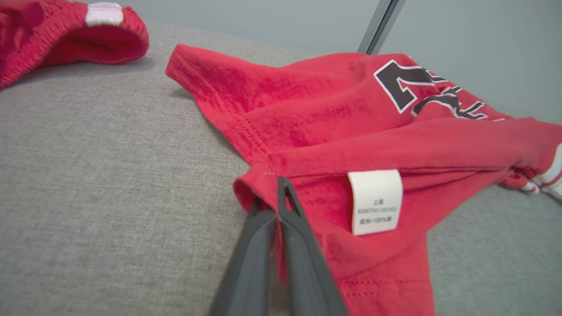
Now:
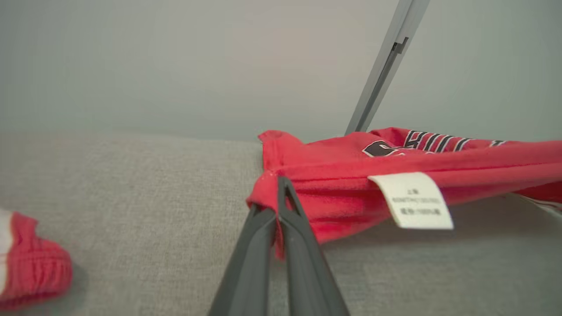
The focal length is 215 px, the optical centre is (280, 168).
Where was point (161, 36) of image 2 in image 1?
out of view
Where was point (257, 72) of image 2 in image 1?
out of view
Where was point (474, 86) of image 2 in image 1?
[480, 25]
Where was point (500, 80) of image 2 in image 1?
[506, 21]
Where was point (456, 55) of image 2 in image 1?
out of view
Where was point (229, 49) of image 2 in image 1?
out of view
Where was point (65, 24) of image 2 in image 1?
out of view
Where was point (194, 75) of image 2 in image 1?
out of view
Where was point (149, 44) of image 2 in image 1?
out of view
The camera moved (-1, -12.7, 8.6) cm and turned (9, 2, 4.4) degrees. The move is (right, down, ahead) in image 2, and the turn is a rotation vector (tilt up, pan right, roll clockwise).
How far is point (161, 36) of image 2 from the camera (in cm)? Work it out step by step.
In image 1: out of view, so can't triangulate
Depth by eye ≈ 39.3 cm
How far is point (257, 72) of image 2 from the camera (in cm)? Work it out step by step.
In image 1: out of view, so can't triangulate
Depth by eye ≈ 45.7 cm
